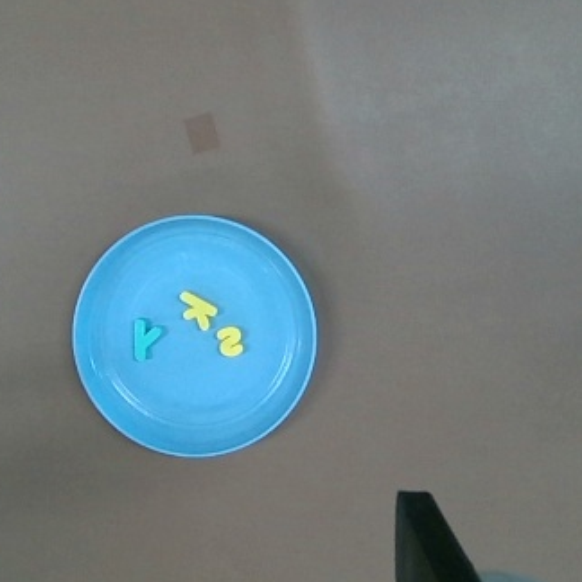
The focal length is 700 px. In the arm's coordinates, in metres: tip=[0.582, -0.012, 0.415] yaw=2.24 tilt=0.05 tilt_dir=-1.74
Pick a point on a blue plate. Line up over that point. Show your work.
Blue plate: pixel (193, 326)
Where the gripper would land: (241, 292)
Offset right in the picture ≈ -0.041 m
Offset up in the picture ≈ -0.028 m
Picture right, in the arm's axes = (cos(yaw), sin(yaw)) = (cos(2.24), sin(2.24)) = (-0.620, 0.784)
Picture up, in the arm's axes = (-sin(yaw), cos(yaw)) = (-0.784, -0.620)
Move = offset right × picture right + offset up × picture up = -0.041 × (-0.620, 0.784) + (-0.028) × (-0.784, -0.620) = (0.047, -0.015) m
Goal = tip + move = (0.582, -0.012) + (0.047, -0.015) = (0.629, -0.027) m
Distance to move = √(0.047² + (-0.015)²) = 0.049 m
Lined up already (within 0.02 m)? 0.049 ≥ 0.02, so no
